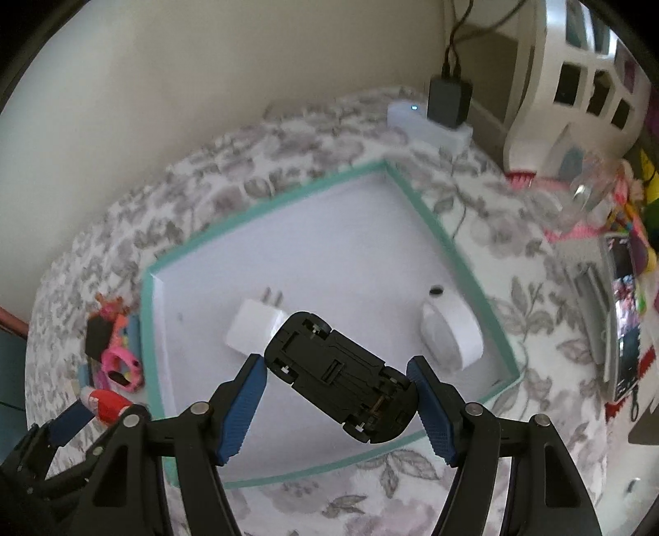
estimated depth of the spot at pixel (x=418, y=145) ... 27cm.
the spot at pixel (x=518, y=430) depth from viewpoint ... 6cm.
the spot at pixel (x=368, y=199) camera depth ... 24cm.
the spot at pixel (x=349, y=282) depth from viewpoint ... 21cm.
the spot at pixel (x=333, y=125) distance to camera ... 31cm.
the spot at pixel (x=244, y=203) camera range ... 27cm.
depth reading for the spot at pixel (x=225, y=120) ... 37cm.
